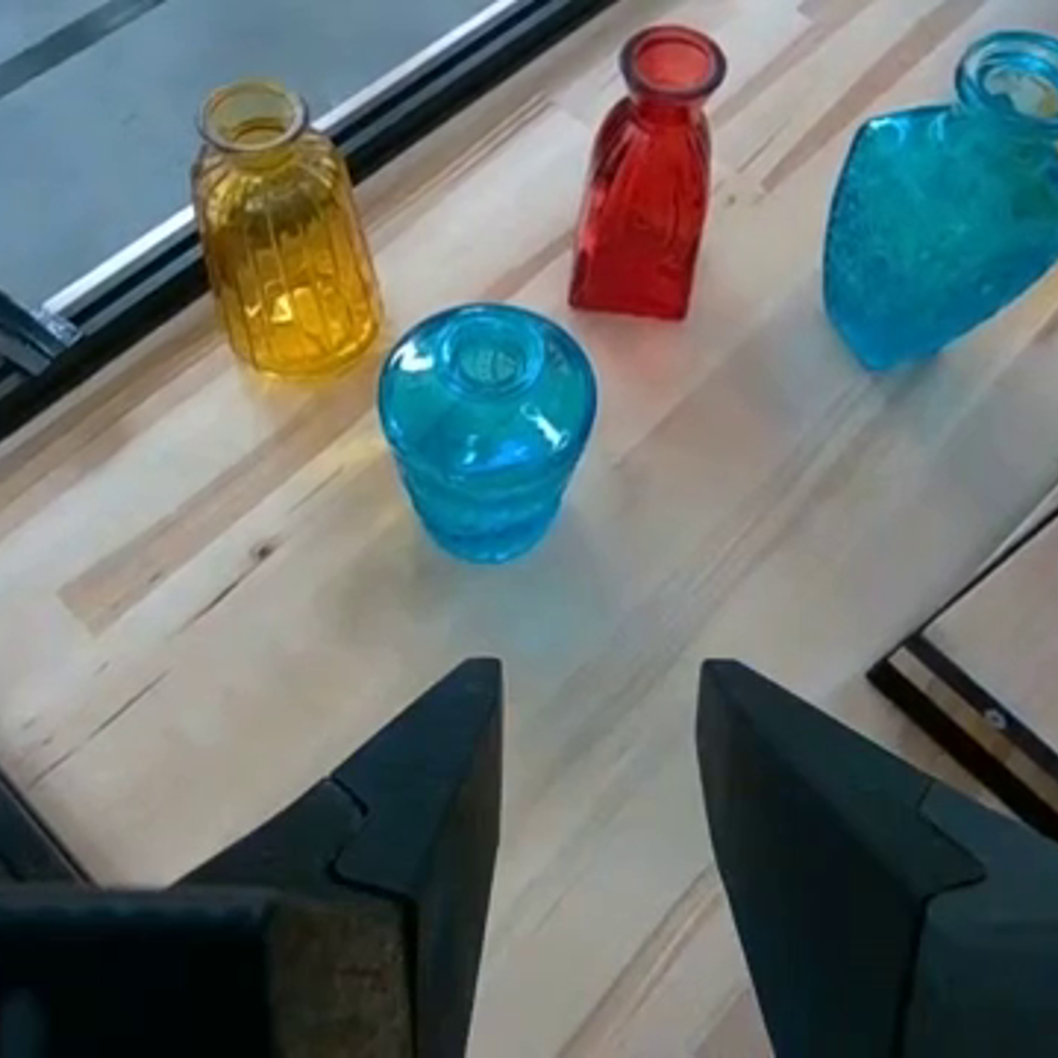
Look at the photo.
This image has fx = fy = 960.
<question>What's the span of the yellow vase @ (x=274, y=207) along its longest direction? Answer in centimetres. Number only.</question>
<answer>11.1</answer>
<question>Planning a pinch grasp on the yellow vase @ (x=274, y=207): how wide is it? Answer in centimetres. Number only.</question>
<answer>5.4</answer>
